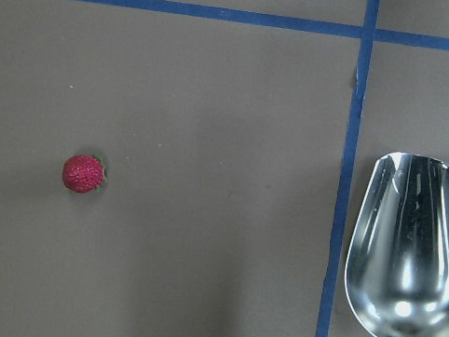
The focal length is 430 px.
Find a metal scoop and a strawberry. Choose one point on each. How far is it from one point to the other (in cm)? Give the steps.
Metal scoop: at (413, 281), depth ≈ 32.3 cm
Strawberry: at (83, 174), depth ≈ 34.0 cm
Difference in the image plane ≈ 26.6 cm
Depth difference = 34.0 - 32.3 = 1.7 cm
Total distance = √(difference in the image plane² + depth difference²) = √(26.6² + 1.7²) = 26.7 cm
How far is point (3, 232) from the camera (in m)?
0.366
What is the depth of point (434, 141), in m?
0.350
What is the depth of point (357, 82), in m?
0.354
